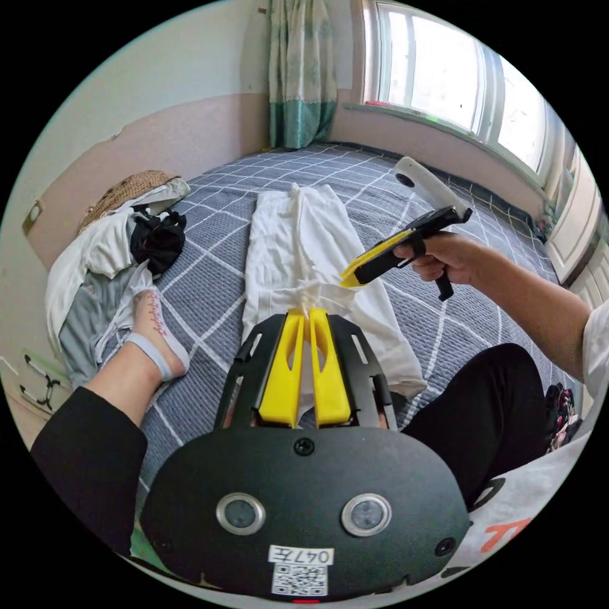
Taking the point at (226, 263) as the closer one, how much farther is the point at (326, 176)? 30.6 centimetres
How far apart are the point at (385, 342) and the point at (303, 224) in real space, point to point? 38.8 centimetres
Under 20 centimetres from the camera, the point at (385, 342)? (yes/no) no
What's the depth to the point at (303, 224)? 48.6 centimetres
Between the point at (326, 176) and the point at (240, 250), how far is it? 62.9 centimetres
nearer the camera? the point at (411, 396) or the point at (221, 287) the point at (411, 396)
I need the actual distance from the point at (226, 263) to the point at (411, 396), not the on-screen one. 49.4 centimetres
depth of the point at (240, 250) 44.1 centimetres
